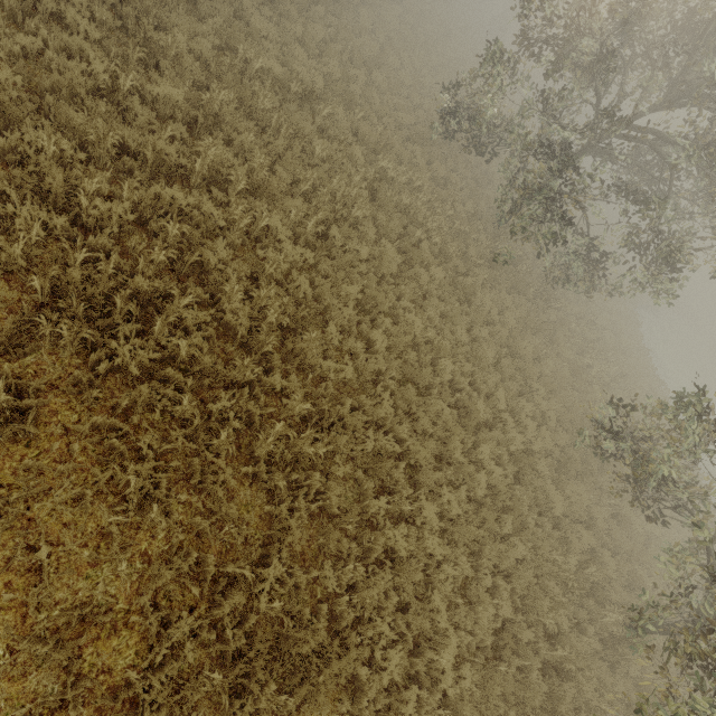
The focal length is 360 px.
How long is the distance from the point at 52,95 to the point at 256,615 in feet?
27.2

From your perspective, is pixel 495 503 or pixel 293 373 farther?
pixel 495 503

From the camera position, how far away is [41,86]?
5574 mm

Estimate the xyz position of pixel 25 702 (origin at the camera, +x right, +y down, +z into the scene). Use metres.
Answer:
(-3.07, 3.18, 3.30)

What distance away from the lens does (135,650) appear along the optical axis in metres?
3.89

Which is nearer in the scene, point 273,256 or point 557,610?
point 273,256

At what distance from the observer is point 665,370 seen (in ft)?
98.0

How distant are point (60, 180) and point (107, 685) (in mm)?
6015

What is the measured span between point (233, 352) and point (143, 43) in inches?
252

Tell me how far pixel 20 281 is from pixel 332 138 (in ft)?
29.3

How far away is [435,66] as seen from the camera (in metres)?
21.9

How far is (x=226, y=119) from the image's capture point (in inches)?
298

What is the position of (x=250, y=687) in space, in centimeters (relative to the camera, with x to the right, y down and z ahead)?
(-124, 378, 411)

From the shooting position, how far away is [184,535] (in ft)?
14.5

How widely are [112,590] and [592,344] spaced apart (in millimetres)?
19400

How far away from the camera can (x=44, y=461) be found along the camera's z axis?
4043mm

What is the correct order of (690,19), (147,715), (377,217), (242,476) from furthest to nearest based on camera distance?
1. (690,19)
2. (377,217)
3. (242,476)
4. (147,715)

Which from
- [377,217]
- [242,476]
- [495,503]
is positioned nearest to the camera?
[242,476]

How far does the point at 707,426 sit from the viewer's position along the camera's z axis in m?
7.28

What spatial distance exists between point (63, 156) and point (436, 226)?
31.0 ft

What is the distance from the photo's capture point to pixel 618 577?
1030 cm

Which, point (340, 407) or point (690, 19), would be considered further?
point (690, 19)

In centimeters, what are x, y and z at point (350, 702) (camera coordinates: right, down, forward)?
(-10, 464, 482)
